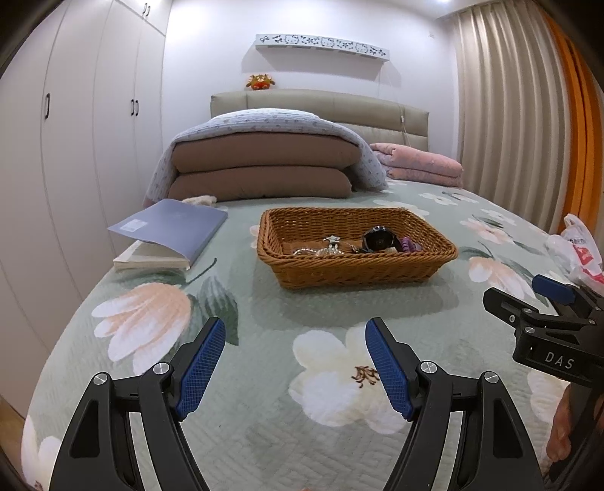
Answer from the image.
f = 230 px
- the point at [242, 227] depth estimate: 0.510 m
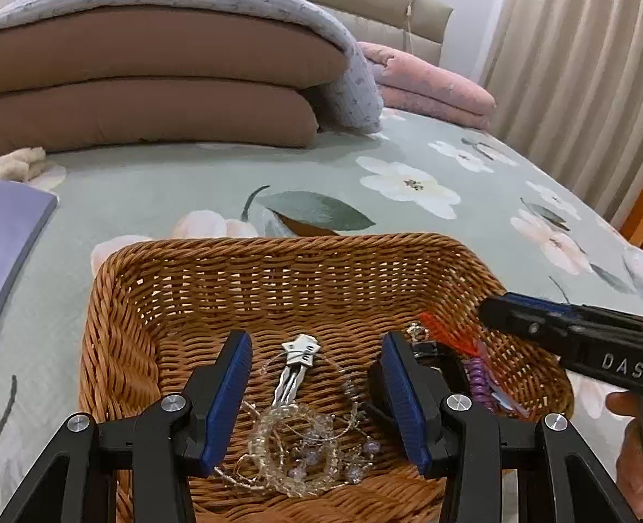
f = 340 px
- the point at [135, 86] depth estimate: 0.387 m
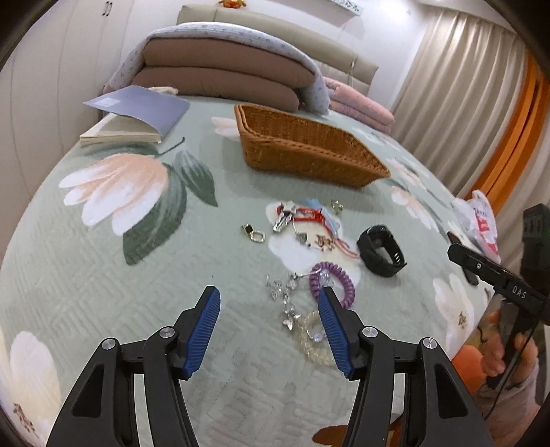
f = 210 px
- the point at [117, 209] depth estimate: 0.188 m
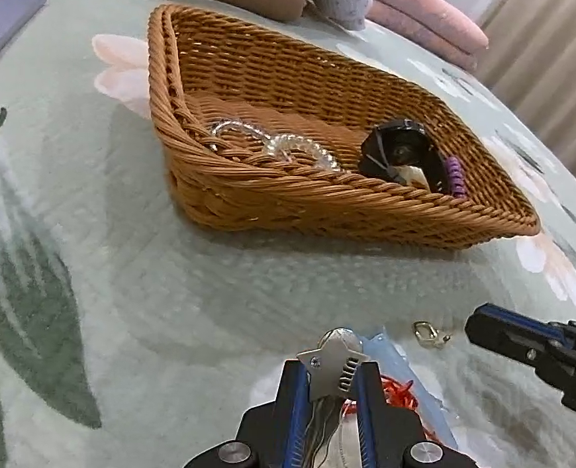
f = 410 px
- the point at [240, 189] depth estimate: 0.167 m
